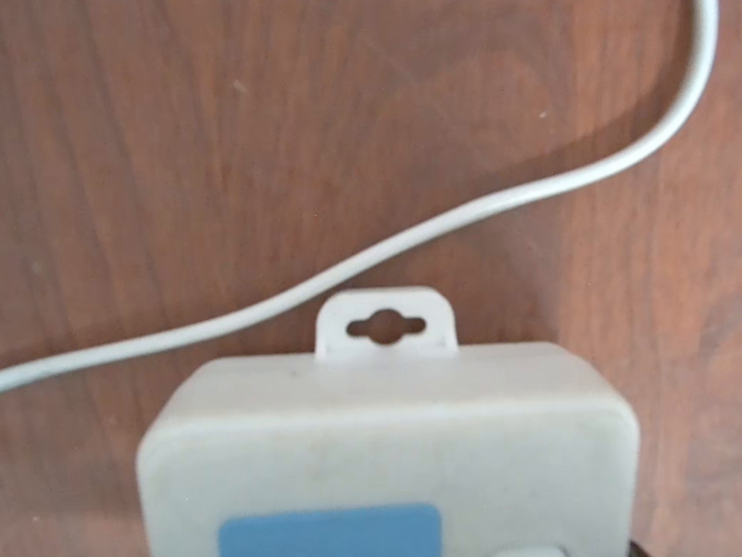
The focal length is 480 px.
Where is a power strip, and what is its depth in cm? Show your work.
Position in the image: (385, 496)
Endpoints: (141, 497), (632, 494)
Size in the image = √((632 - 141)² + (497 - 494)²) = 491 px
Physical size ≈ 7.0 cm
Distance = focal length × physical size / size in the image = 480 × 7.0 / 491 = 6.8 cm
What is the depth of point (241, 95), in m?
0.086
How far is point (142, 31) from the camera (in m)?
0.082
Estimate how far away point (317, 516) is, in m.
0.067
